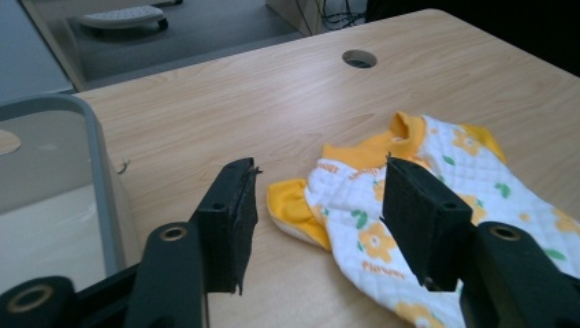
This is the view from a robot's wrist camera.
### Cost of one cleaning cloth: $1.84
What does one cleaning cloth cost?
It costs $1.84.

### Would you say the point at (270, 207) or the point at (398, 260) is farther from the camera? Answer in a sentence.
It's the point at (270, 207).

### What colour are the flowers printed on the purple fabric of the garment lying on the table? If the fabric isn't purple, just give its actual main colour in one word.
White

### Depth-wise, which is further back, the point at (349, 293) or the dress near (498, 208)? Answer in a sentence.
The dress near (498, 208) is the farther one.

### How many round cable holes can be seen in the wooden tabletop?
There is one round hole in the tabletop.

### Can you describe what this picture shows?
A black two-fingered gripper is held over a light wooden table, with a piece of patterned children's-style clothing on the right and a grey-rimmed plastic bin on the left.

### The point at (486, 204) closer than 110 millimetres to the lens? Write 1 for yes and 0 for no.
0

